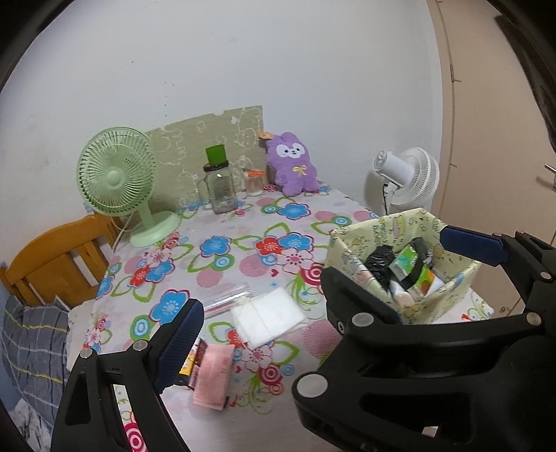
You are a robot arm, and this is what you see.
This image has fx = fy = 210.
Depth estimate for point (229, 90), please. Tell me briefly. 524 millimeters.
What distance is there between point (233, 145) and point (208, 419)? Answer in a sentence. They're about 693 millimeters apart.
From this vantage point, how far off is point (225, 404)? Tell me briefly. Looks like 193 millimeters.
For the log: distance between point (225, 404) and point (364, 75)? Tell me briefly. approx 1039 millimeters
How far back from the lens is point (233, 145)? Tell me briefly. 628 millimeters, roughly.
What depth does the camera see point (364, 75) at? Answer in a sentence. Point (364, 75) sits about 614 millimeters away.
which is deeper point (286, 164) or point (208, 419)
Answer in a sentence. That's point (286, 164).
